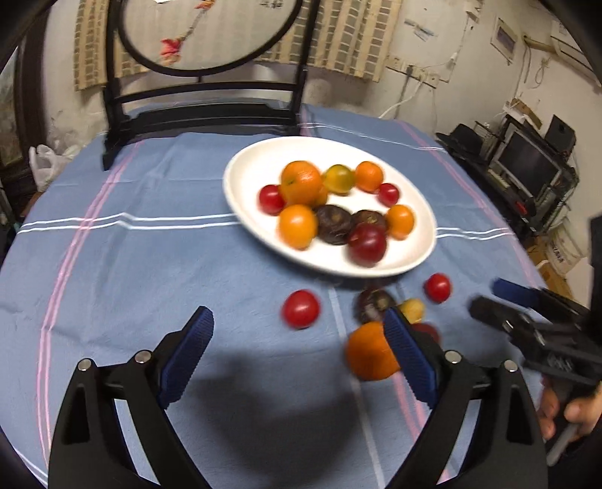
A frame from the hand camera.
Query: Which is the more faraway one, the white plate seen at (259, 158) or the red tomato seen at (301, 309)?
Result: The white plate
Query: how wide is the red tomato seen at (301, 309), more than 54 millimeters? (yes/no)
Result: No
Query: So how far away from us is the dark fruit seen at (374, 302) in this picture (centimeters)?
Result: 17.9 centimeters
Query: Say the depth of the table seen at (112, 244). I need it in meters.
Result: 0.187 meters
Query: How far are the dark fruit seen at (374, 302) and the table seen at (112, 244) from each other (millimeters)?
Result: 263 millimeters
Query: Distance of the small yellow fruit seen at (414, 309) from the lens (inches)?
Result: 7.0 inches
